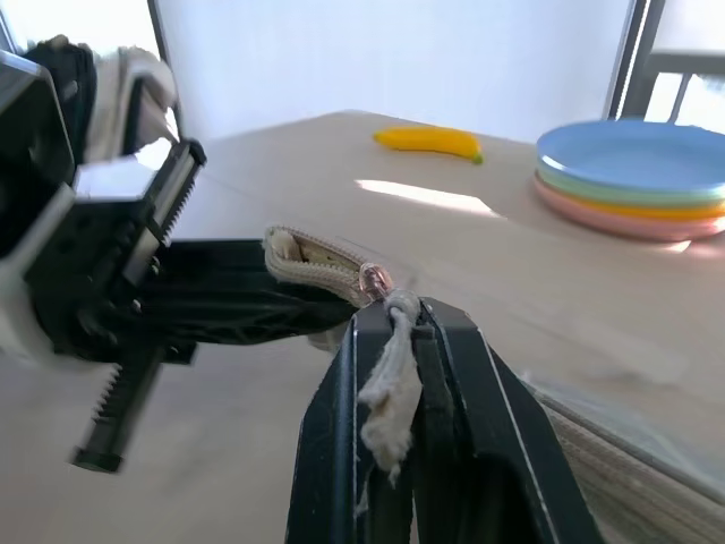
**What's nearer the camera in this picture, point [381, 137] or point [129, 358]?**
point [129, 358]

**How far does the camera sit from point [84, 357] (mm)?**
131 mm

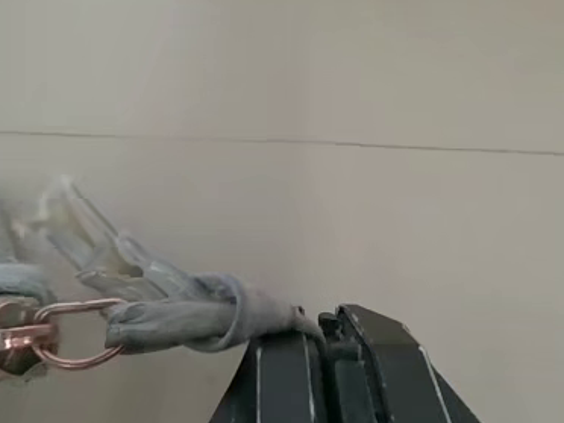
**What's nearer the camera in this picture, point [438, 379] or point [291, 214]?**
point [438, 379]

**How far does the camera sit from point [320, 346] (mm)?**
78 mm

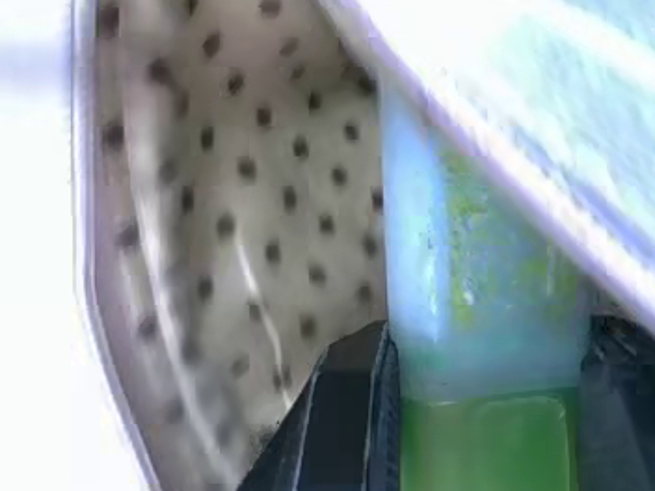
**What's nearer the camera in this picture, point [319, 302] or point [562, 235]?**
point [562, 235]

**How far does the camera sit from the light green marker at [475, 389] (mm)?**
82 mm

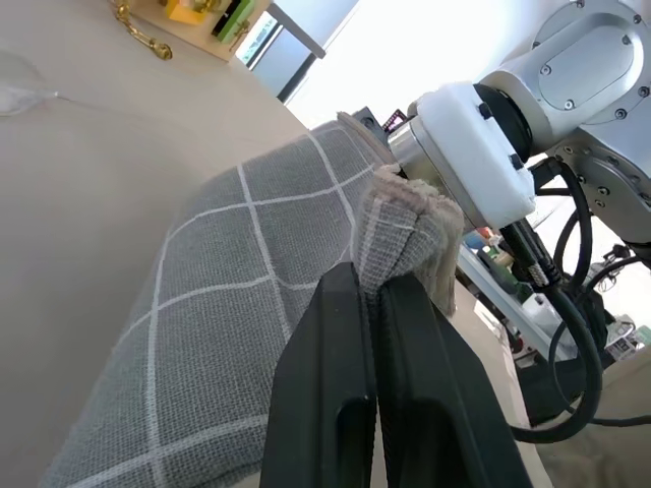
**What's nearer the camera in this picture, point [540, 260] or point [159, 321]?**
point [159, 321]

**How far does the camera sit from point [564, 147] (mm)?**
214 mm

